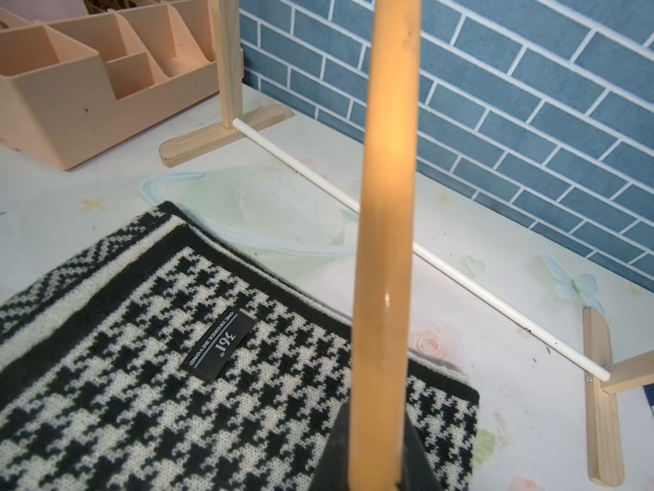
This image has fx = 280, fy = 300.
the little dark label - width = 2.7 centimetres
the little dark label at 207,359 distance from the black-and-white houndstooth scarf at 90,413 = 7.1 centimetres
the black-and-white houndstooth scarf camera range = 18.2 centimetres
